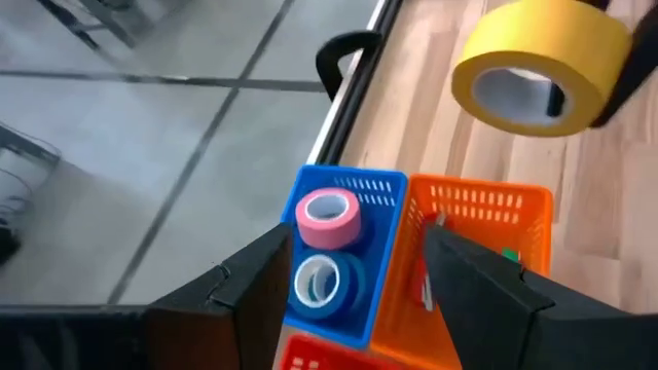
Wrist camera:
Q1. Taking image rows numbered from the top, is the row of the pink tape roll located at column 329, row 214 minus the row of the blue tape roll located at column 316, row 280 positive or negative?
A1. Negative

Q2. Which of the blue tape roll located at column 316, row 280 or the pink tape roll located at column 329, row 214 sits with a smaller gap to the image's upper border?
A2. The pink tape roll

